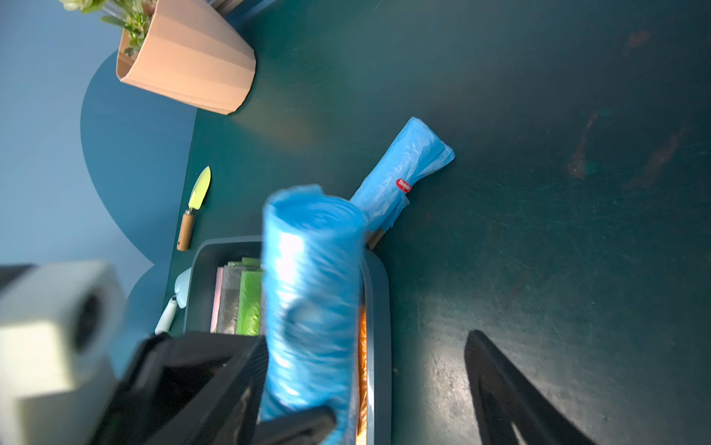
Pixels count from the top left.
Tell me the horizontal and vertical moves to align the end effector with the roll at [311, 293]. (in cm) Answer in JSON. Positive means right and up.
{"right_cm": -2.4, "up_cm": 0.8}

How far is the roll from where the picture was taken? (in cm) Answer in JSON.
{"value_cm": 11.1}

